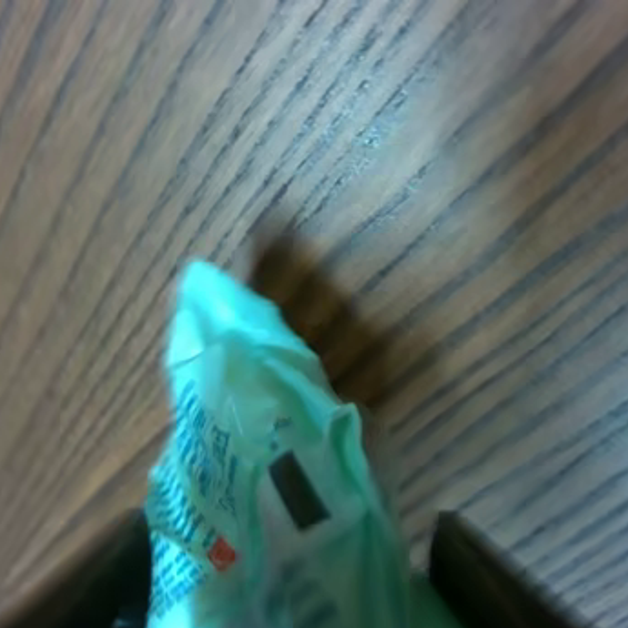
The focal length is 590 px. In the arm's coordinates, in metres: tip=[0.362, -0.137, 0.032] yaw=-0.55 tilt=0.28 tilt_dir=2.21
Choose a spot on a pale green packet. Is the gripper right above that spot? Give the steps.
Pale green packet: at (279, 556)
Spot straight below the gripper: (286, 542)
Gap right in the picture: about 0.003 m
Gap up in the picture: about 0.007 m, ignoring height (the point only appears below the landing spot because of the viewpoint)
Picture right, in the arm's axes = (cos(yaw), sin(yaw)) = (cos(-0.55), sin(-0.55)) = (0.853, -0.523)
Picture up, in the arm's axes = (-sin(yaw), cos(yaw)) = (0.523, 0.853)
Move = gap right * picture right + gap up * picture up = 0.003 * (0.853, -0.523) + 0.007 * (0.523, 0.853) = (0.006, 0.004) m
New position = tip + move = (0.362, -0.137) + (0.006, 0.004) = (0.368, -0.133) m
Distance to move = sqrt(0.006^2 + 0.004^2) = 0.007 m
Lined up (within 0.02 m)? 0.007 < 0.02, so yes
